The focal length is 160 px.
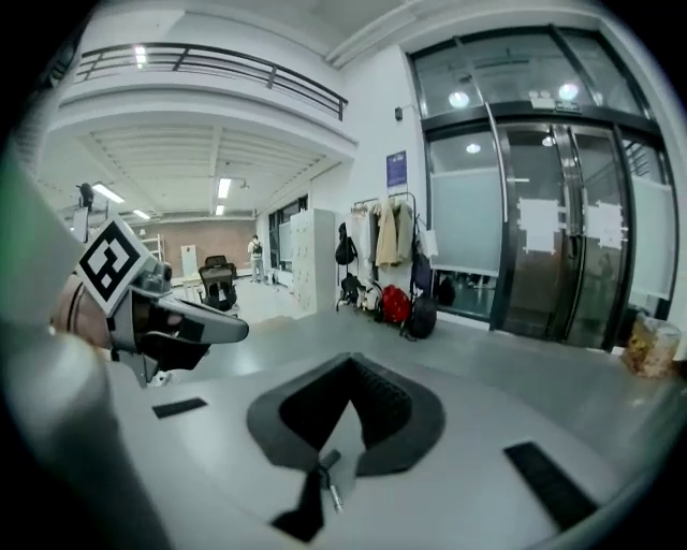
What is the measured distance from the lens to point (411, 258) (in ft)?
5.662

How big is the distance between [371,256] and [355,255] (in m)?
0.648

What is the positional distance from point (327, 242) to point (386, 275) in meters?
1.234

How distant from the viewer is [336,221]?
2.869 m

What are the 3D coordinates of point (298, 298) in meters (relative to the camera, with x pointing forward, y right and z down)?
(3.250, -1.056, 0.543)

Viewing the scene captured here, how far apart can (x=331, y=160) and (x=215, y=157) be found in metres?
2.022

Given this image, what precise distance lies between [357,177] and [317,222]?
100.1cm

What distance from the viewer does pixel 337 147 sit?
2099 millimetres

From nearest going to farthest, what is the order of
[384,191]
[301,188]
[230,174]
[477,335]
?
[477,335], [384,191], [230,174], [301,188]

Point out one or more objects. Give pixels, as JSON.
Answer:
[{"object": "wand", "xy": [335, 496]}]

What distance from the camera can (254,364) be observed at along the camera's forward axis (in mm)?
1251

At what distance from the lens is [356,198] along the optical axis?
8.088 feet

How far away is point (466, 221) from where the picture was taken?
1731mm

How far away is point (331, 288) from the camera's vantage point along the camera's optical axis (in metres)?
3.012

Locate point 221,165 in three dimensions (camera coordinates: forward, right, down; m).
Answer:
(2.354, -2.527, -2.092)

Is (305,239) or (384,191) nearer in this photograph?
(384,191)

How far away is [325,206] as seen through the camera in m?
3.057
